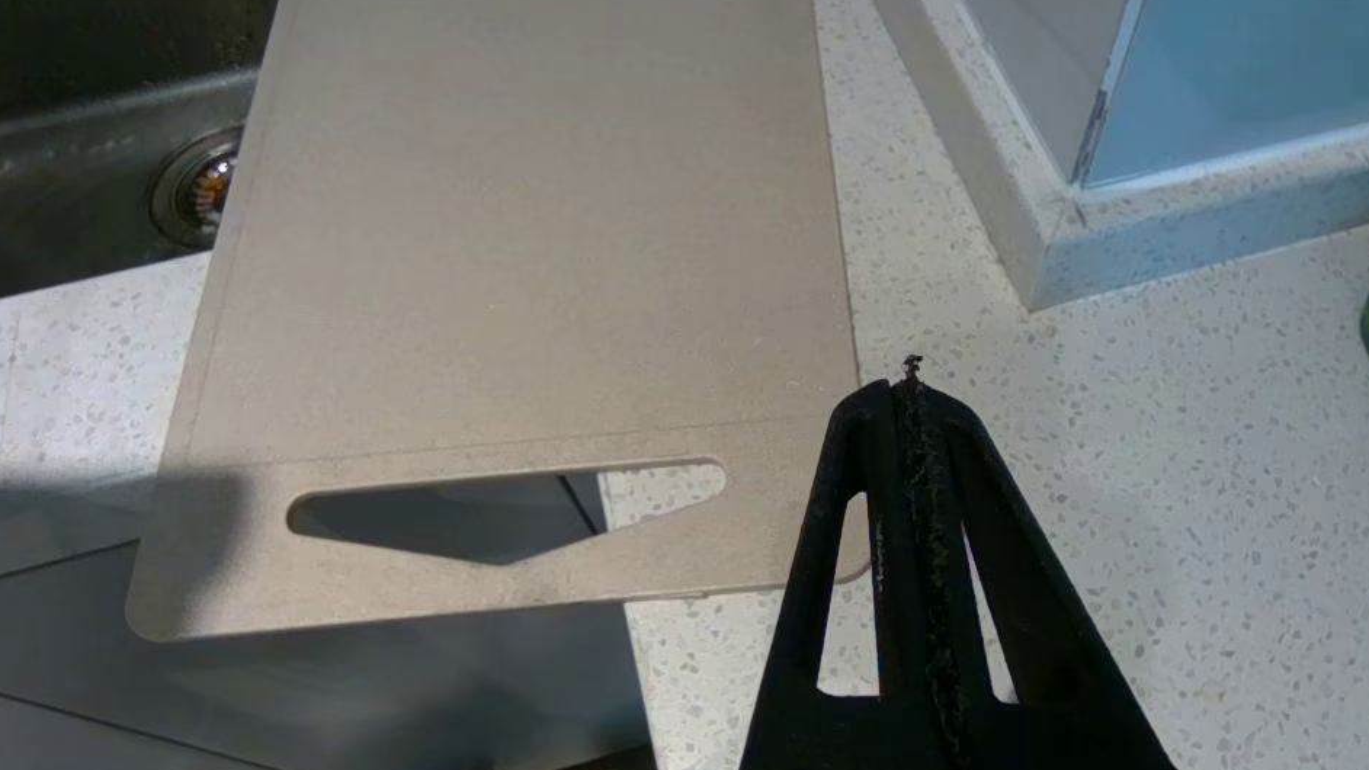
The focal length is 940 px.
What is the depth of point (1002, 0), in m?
0.319
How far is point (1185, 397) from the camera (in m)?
0.333
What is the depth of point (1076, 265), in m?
0.333
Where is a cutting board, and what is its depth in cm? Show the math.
Position in the image: (528, 292)
Opposite edges: (208, 279), (845, 279)
Size in the image = 845 − 208 = 637 px
True size ≈ 24.9 cm
Depth = focal length × true size ÷ size in the image = 940 × 24.9 ÷ 637 = 36.7 cm
